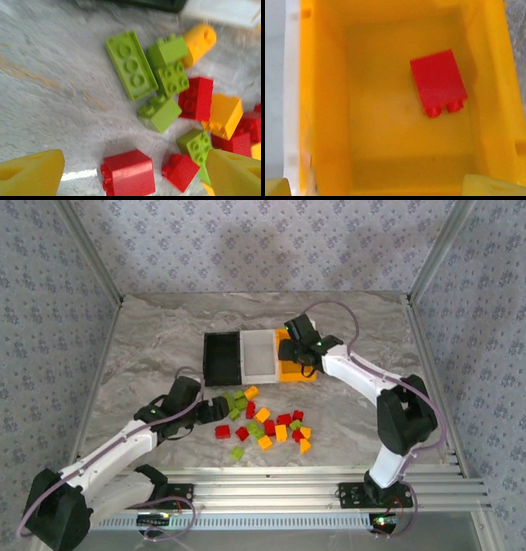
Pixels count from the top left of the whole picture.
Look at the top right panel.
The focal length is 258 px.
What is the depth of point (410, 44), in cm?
22.4
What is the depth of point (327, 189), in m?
0.153
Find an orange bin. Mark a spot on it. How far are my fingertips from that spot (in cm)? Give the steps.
Where the fingertips would meet: at (376, 189), depth ~ 9.3 cm
Orange bin: at (326, 131), depth ~ 16.3 cm
Ahead = object depth - fingertip depth = 16.3 - 9.3 = 7.0 cm
Right of the fingertips ~ -3.1 cm
Down from the fingertips ~ -1.0 cm
Straight-line distance = sqrt(ahead**2 + right**2 + down**2) = sqrt(7.0**2 + (-3.1)**2 + (-1.0)**2) = 7.7 cm
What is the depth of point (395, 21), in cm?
22.9
